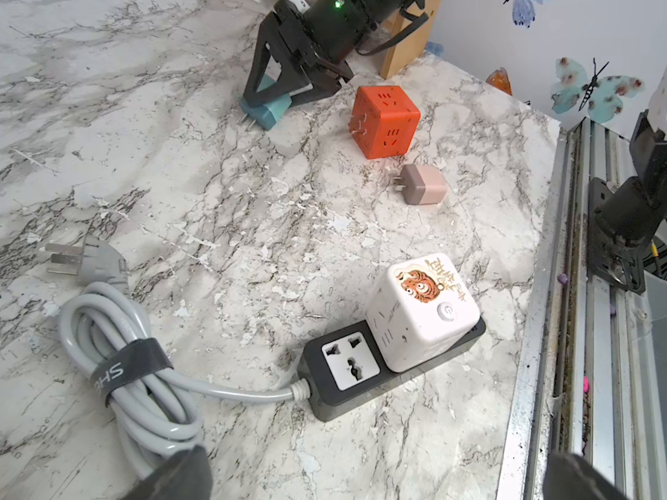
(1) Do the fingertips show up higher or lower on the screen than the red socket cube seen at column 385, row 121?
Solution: Lower.
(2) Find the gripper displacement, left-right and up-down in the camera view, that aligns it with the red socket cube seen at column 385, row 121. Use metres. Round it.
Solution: Right 0.01 meters, then up 0.02 meters.
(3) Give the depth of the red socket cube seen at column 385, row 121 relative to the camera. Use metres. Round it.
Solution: 0.43 meters.
